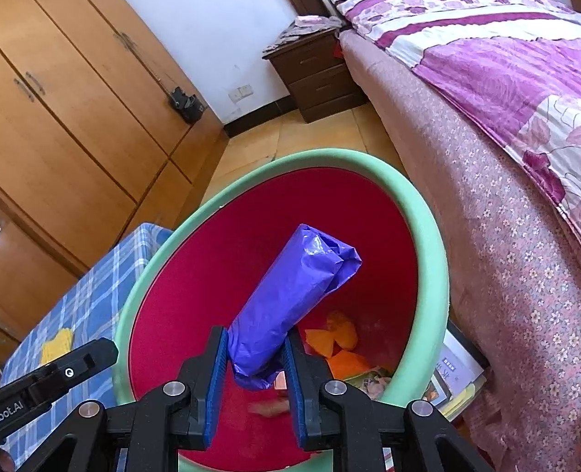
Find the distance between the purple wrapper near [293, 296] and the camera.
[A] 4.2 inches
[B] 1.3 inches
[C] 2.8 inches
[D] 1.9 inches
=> A
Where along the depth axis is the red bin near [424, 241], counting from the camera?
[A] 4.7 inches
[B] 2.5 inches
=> A
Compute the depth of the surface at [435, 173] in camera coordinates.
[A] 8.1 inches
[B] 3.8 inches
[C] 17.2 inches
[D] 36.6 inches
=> C
